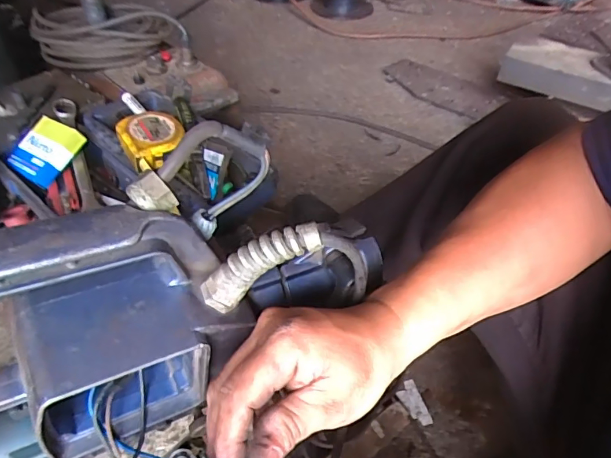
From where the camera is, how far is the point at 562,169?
336 mm

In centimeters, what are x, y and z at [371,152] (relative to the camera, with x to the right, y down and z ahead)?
(17.5, -20.1, 121.1)

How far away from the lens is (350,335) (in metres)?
0.268

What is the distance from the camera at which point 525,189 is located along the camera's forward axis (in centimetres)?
34.0

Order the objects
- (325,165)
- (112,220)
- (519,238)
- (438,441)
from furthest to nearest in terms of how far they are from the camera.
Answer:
(325,165), (438,441), (519,238), (112,220)

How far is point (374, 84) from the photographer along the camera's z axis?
1.451m

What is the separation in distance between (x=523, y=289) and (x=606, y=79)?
1061mm

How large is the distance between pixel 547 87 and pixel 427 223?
2.579 ft

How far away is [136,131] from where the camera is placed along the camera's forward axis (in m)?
0.542

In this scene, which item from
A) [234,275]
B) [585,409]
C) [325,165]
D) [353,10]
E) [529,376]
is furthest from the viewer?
[353,10]

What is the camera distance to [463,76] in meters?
1.485

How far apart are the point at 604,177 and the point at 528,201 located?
5.6 cm

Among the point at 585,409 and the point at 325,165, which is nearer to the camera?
the point at 585,409

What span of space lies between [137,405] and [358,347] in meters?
0.166

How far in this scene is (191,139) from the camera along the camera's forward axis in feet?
0.874

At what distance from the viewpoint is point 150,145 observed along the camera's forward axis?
531mm

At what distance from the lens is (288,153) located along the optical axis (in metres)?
1.168

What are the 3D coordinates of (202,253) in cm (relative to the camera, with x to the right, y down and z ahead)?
(-6.6, 1.6, 29.6)

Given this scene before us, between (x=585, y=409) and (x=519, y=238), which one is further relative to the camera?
(x=585, y=409)

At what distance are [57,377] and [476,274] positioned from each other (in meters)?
0.262

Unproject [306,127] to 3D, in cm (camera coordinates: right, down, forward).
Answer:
(0.4, -27.6, 125.7)

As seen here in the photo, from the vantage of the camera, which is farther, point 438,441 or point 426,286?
point 438,441

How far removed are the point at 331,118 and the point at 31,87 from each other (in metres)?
0.810
